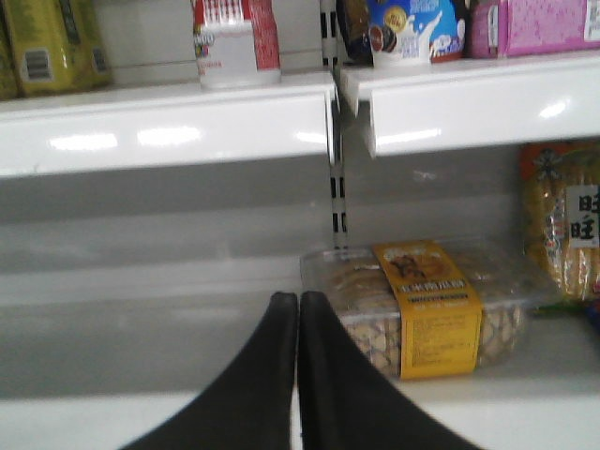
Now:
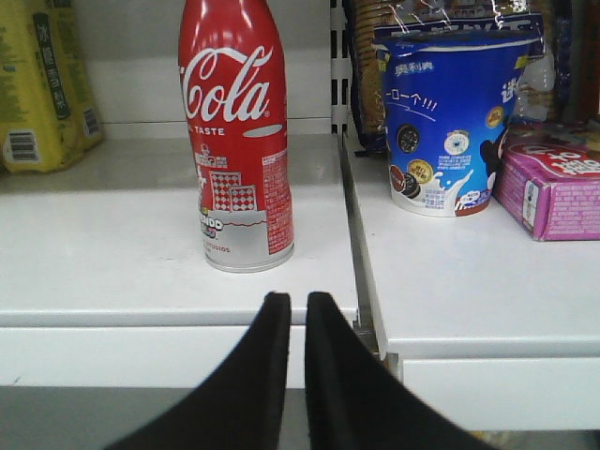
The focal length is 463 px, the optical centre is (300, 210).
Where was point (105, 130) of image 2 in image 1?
[112, 74]
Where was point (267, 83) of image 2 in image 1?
out of view
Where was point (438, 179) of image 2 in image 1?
[411, 24]
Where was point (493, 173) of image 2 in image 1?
[462, 21]
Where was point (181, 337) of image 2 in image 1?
[178, 112]
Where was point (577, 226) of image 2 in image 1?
[535, 37]
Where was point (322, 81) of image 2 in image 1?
[311, 15]
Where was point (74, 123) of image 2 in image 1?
[84, 52]
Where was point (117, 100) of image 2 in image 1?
[123, 44]
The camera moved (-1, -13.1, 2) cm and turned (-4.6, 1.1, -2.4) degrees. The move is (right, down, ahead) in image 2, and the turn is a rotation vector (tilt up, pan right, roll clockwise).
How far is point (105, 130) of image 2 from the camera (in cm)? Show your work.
Same point in image 1: (112, 74)
Lens distortion: small
With the camera's turn undone = (112, 74) rotated by (4.6, -1.1, 2.4) degrees = (103, 23)
Parallax in y = 23 - 130 = -107 px
Pixels from centre = 23 - 210 = -187 px
Depth = (focal length * move down - pixels from centre * move ahead) / parallax = (463 * (-13.1) - (-187) * 2) / (-107) = (-6065.3 - (-374)) / (-107) = -5691.3 / (-107) = 53.2 cm
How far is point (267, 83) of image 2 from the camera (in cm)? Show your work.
Same point in image 1: out of view, so can't triangulate
Depth by eye ~ 21.8 cm
